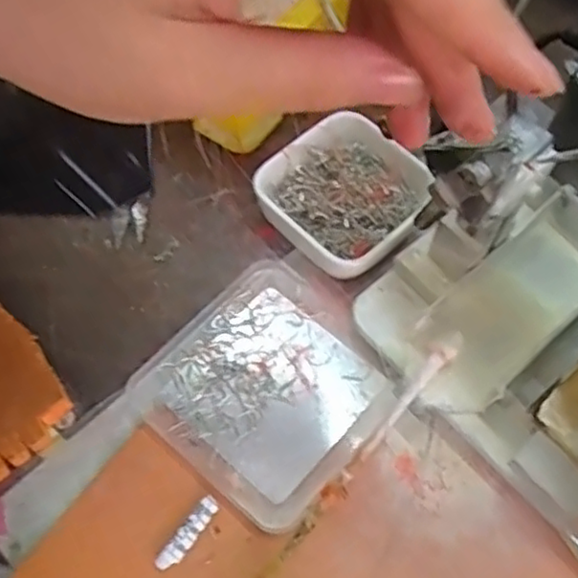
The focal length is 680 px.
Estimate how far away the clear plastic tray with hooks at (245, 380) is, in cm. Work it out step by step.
Edges: (193, 320), (342, 469)
Actual size: about 10.6 cm
Size in the image = sqrt((342 - 193)^2 + (469 - 320)^2) = 211 px
Distance from the camera = focal length * actual size / size in the image = 680 * 10.6 / 211 = 34.2 cm
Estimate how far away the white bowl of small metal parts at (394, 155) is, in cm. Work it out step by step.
Edges: (293, 140), (399, 244)
Actual size: about 8.4 cm
Size in the image = sqrt((399 - 293)^2 + (244 - 140)^2) = 148 px
Distance from the camera = focal length * actual size / size in the image = 680 * 8.4 / 148 = 38.6 cm
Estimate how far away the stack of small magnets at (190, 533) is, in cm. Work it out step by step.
Edges: (214, 498), (159, 570)
Actual size: about 4.1 cm
Size in the image = sqrt((214 - 159)^2 + (570 - 498)^2) = 91 px
Distance from the camera = focal length * actual size / size in the image = 680 * 4.1 / 91 = 30.6 cm
